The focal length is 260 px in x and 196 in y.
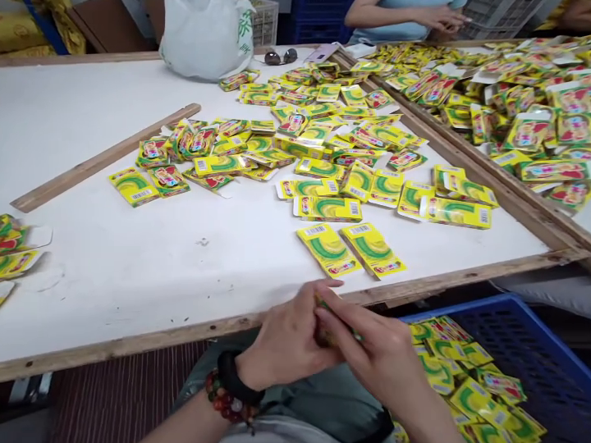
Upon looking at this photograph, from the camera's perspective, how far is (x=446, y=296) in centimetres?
95.3

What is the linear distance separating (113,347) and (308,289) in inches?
9.93

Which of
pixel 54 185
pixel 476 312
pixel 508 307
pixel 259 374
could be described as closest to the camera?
pixel 259 374

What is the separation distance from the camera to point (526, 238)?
1.704 ft

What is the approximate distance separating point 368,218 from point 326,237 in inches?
4.15

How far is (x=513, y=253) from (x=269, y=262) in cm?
41.5

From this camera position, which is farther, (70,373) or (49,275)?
(70,373)

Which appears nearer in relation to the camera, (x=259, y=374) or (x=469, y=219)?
(x=259, y=374)

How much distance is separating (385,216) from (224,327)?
35.8 centimetres

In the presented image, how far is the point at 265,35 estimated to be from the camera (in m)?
1.671

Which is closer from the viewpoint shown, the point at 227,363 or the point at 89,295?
the point at 227,363

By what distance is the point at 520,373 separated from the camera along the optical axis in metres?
0.770

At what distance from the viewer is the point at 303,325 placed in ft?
0.876

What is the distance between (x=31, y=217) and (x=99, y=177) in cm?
14.8

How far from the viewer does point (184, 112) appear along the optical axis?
0.617m

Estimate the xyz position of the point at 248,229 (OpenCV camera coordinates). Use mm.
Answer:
(-83, 18, 437)

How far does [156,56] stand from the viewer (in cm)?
81.8

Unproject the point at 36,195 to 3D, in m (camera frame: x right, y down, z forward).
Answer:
(-0.471, -0.061, 0.408)

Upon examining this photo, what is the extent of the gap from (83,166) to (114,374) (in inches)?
34.08

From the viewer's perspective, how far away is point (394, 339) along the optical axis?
220mm

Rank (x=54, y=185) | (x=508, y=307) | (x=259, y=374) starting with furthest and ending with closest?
(x=508, y=307)
(x=54, y=185)
(x=259, y=374)

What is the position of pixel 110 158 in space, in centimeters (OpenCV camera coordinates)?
(-39.3, -17.8, 49.1)

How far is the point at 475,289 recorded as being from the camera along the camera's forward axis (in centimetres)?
94.5
